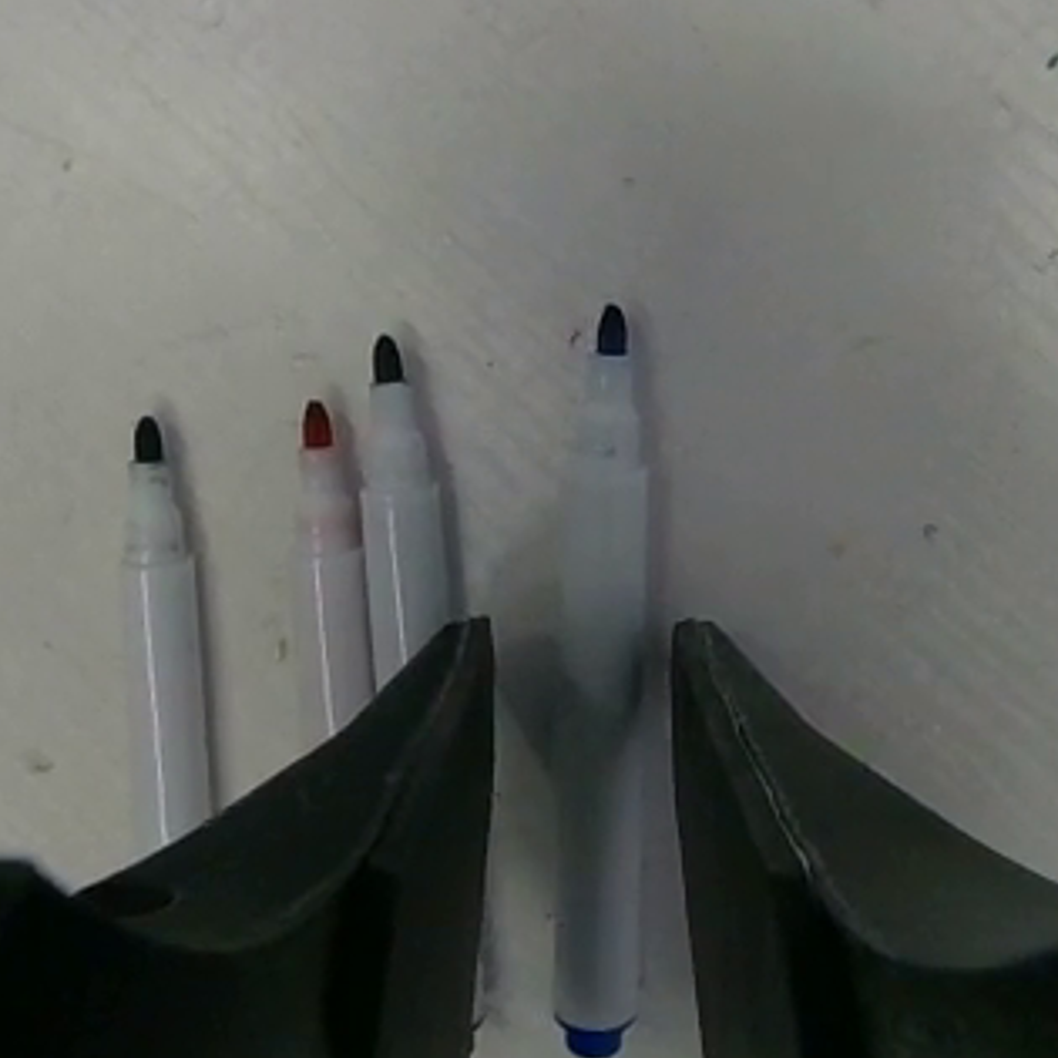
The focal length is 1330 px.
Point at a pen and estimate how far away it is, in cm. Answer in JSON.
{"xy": [606, 475], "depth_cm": 14.9}
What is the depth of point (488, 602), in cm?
15.7
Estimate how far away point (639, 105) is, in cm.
14.3
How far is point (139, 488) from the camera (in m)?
0.161
